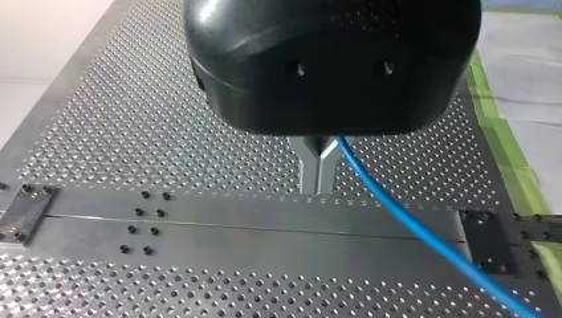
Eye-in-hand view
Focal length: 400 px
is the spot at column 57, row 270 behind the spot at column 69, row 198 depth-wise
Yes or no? no
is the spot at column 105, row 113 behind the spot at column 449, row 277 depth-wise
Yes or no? yes
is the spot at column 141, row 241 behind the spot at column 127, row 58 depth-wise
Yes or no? no
